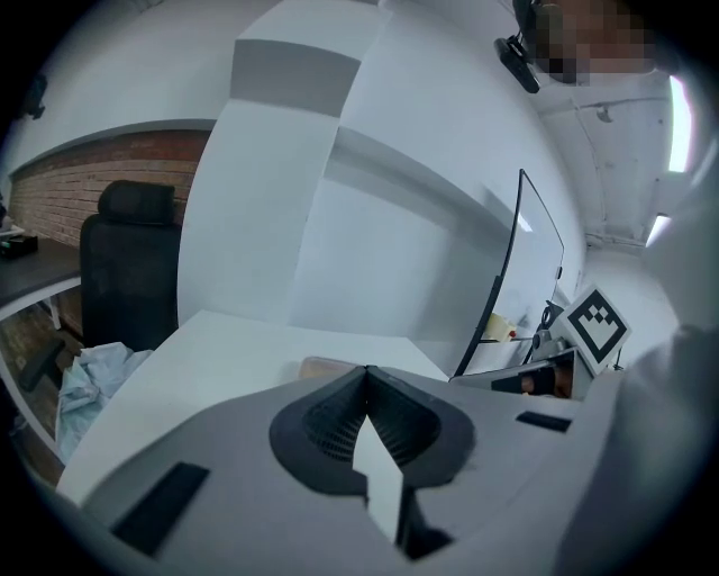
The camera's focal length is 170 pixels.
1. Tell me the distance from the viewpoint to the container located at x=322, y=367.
About 33.7 cm.
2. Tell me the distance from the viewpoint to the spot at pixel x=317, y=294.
About 74.9 cm.
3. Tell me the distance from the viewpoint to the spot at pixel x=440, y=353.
About 111.5 cm.
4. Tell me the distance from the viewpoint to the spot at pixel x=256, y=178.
About 41.1 cm.
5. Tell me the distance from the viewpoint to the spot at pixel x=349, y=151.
About 61.6 cm.
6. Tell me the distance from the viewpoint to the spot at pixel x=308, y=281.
About 72.3 cm.
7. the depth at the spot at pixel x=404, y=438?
It's roughly 6.3 cm from the lens.
